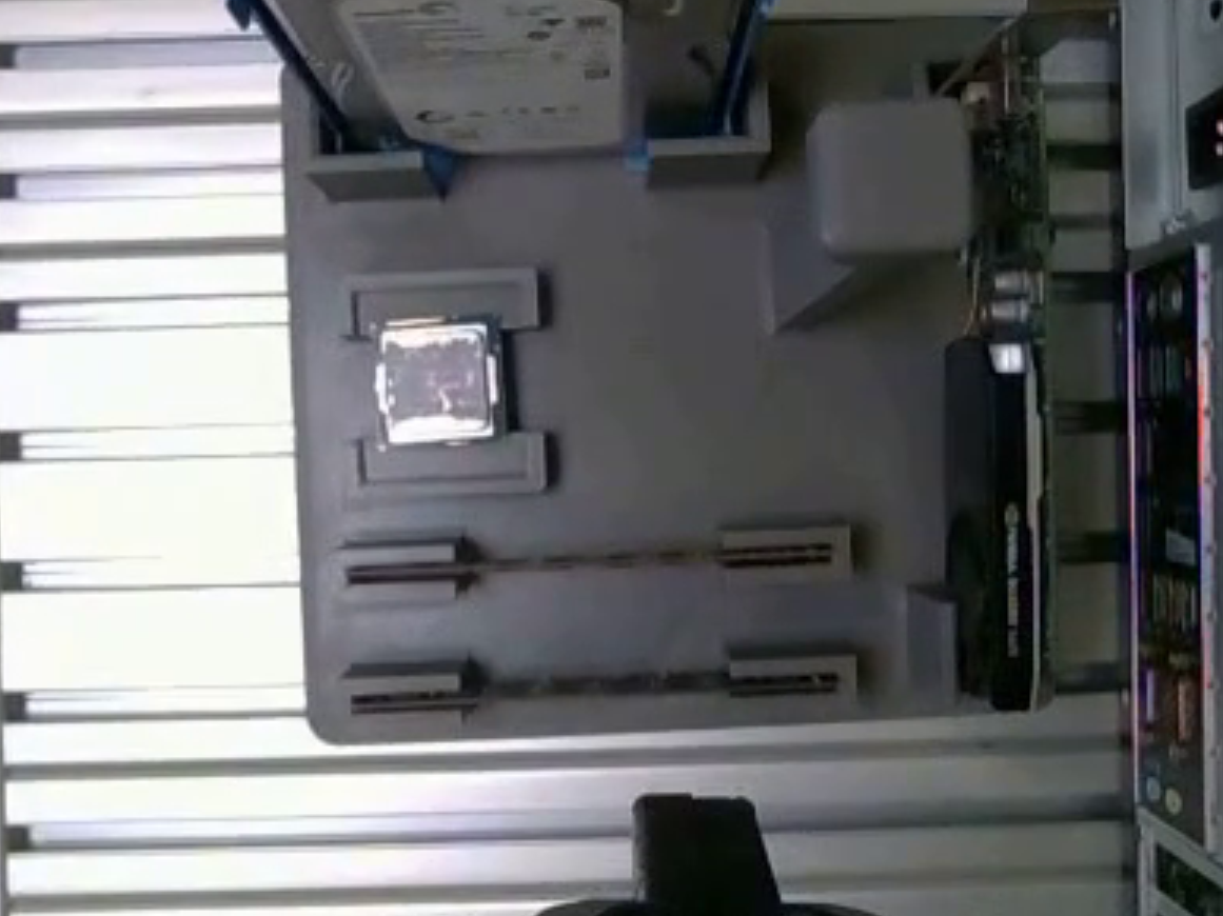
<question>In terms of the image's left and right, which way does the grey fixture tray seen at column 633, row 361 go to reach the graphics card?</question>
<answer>Right</answer>
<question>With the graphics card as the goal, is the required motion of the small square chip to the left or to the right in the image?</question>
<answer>Right</answer>
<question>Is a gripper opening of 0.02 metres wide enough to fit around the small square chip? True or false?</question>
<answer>False</answer>
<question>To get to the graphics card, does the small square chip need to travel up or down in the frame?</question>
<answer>Down</answer>
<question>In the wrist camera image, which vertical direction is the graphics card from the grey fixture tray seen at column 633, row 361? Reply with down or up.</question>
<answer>Down</answer>
